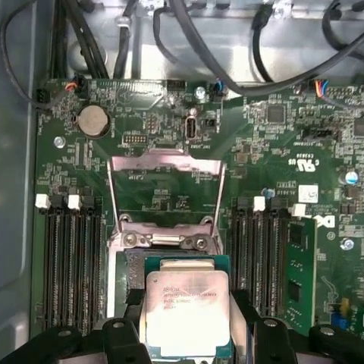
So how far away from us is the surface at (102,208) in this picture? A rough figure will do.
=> 20 centimetres or so.
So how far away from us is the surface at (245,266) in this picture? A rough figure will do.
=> 20 centimetres or so.
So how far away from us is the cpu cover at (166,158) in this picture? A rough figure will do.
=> 20 centimetres or so.
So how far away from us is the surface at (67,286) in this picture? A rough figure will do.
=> 20 centimetres or so.
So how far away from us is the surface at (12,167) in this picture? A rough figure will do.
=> 18 centimetres or so.
